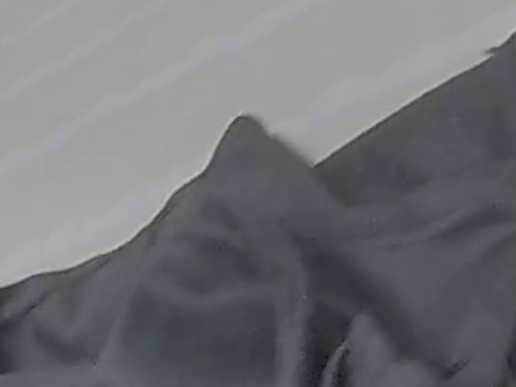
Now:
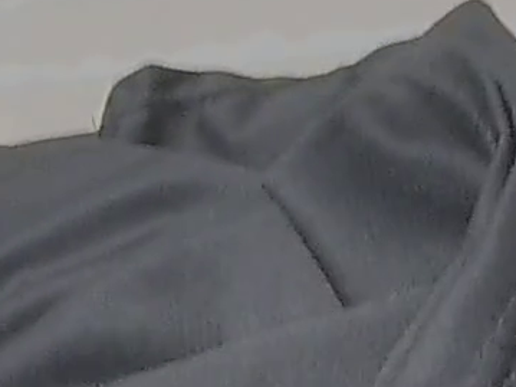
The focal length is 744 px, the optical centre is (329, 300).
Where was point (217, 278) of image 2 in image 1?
out of view
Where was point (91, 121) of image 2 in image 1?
out of view
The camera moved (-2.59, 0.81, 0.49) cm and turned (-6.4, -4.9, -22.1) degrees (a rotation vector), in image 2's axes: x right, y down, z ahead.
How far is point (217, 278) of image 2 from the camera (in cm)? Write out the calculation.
Match in image 1: out of view, so can't triangulate
Depth ≈ 16.9 cm
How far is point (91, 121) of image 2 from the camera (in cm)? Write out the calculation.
Match in image 1: out of view, so can't triangulate
Depth ≈ 27.3 cm
